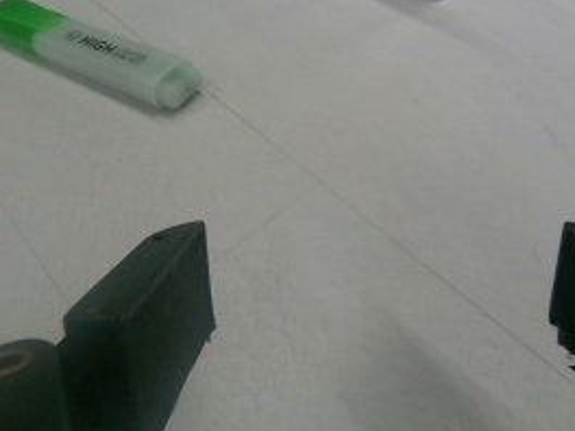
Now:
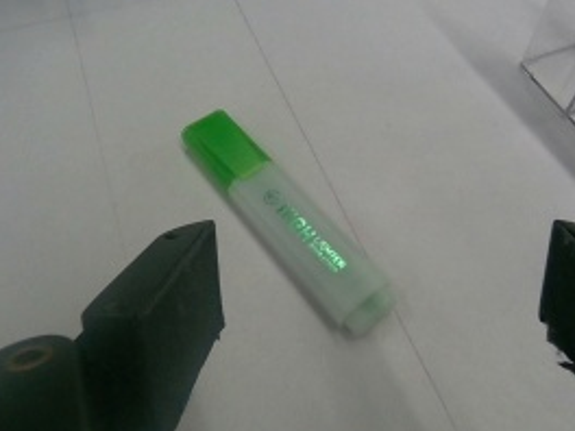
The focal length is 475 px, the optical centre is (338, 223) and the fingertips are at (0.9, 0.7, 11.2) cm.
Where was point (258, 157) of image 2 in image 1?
[54, 16]
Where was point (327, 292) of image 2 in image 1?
[136, 81]
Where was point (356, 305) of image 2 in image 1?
[160, 78]
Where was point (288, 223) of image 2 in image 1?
[91, 46]
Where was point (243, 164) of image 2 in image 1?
[41, 22]
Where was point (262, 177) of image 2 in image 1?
[61, 26]
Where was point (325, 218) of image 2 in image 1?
[124, 37]
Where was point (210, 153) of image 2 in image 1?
[7, 22]
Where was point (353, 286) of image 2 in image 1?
[156, 66]
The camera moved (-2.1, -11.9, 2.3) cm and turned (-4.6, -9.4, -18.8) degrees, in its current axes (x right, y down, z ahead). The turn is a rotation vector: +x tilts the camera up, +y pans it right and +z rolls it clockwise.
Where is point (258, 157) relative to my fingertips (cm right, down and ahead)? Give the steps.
In image 1: (54, 16)
Lens distortion: small
With the camera's turn undone = (54, 16) rotated by (4.6, 9.4, 18.8) degrees = (223, -82)
Shift in y = -82 - 157 = -239 px
Pixels from centre = -82 - 223 = -305 px
Depth = (focal length * move down - pixels from centre * move ahead) / shift = (475 * (-11.9) - (-305) * 2.3) / (-239) = (-5652.5 - (-701.5)) / (-239) = -4951 / (-239) = 20.7 cm
Right of the camera = (x - centre x) * depth / focal length = (258 - 338) * 20.7 / 475 = -3.5 cm
Down from the camera = (y - centre y) * depth / focal length = (157 - 223) * 20.7 / 475 = -2.9 cm
Offset = (right, down, depth) - fingertips = (-3.5, -2.9, 20.7) - (0.9, 0.7, 11.2) = (-4.4, -3.6, 9.5) cm
Would closing now pinch that exact spot? no
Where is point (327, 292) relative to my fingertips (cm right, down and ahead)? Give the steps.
In image 1: (136, 81)
Lens distortion: small
With the camera's turn undone = (136, 81) rotated by (4.6, 9.4, 18.8) degrees = (277, 2)
Shift in y = 2 - 292 = -290 px
Pixels from centre = 2 - 223 = -221 px
Depth = (focal length * move down - pixels from centre * move ahead) / shift = (475 * (-11.9) - (-221) * 2.3) / (-290) = (-5652.5 - (-508.3)) / (-290) = -5144.2 / (-290) = 17.7 cm
Right of the camera = (x - centre x) * depth / focal length = (327 - 338) * 17.7 / 475 = -0.4 cm
Down from the camera = (y - centre y) * depth / focal length = (292 - 223) * 17.7 / 475 = 2.6 cm
Offset = (right, down, depth) - fingertips = (-0.4, 2.6, 17.7) - (0.9, 0.7, 11.2) = (-1.3, 1.9, 6.5) cm
Would closing now pinch that exact spot? no
